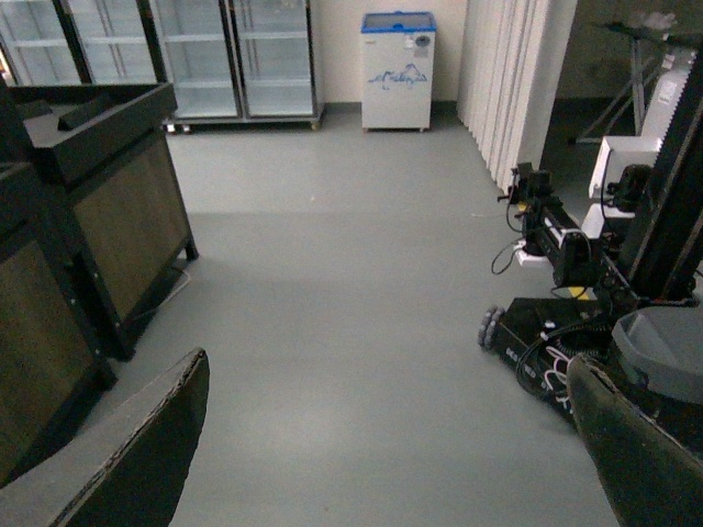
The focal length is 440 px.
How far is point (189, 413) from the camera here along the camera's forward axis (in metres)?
0.09

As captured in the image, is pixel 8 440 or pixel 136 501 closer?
pixel 136 501

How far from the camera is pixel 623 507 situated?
8.2 centimetres

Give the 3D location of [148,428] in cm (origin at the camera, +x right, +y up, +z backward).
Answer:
(-3.5, -2.7, -7.4)

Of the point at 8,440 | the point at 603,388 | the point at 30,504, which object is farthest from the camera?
the point at 8,440

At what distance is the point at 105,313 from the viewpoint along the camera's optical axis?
3.950ft

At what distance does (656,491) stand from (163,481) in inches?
3.44

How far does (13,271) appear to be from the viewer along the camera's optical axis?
3.103 feet

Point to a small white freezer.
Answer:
(397, 67)

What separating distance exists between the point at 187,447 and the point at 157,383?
0.02 metres

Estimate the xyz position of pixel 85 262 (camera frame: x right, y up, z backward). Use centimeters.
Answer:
(-69.3, 1.5, -112.7)

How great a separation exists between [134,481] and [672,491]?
0.09 metres

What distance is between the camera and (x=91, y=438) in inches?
2.76

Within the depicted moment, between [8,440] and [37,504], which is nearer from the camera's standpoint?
[37,504]

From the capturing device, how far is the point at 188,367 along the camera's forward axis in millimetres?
89

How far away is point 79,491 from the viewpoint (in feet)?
0.20

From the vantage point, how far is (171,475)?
0.273 ft
